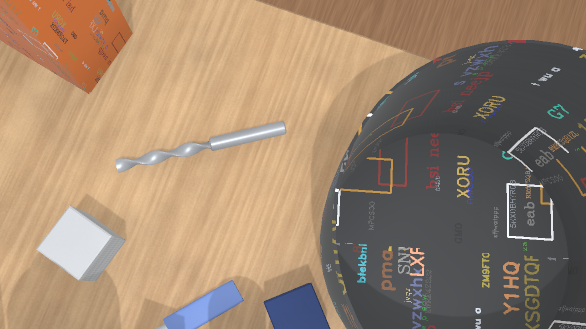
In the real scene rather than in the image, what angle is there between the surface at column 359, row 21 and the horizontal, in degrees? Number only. 0
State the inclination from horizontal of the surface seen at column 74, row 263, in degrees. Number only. 0
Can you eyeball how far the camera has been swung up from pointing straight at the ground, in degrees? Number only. 14
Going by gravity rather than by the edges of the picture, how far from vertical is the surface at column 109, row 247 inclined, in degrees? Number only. 1
